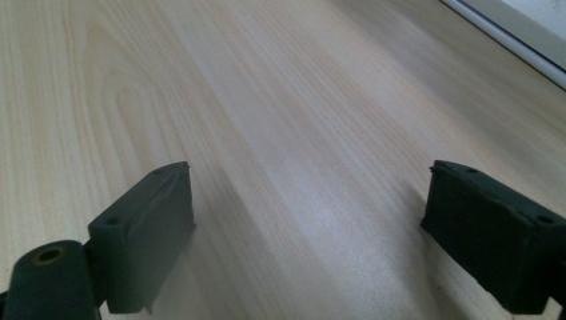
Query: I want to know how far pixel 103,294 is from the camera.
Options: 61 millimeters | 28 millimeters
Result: 61 millimeters
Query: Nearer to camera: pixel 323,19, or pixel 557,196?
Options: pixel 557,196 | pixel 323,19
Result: pixel 557,196
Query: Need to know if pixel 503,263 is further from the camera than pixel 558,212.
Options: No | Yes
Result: No
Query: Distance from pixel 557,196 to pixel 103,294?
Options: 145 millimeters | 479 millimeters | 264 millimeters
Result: 145 millimeters
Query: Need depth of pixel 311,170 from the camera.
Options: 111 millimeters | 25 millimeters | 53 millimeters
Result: 111 millimeters
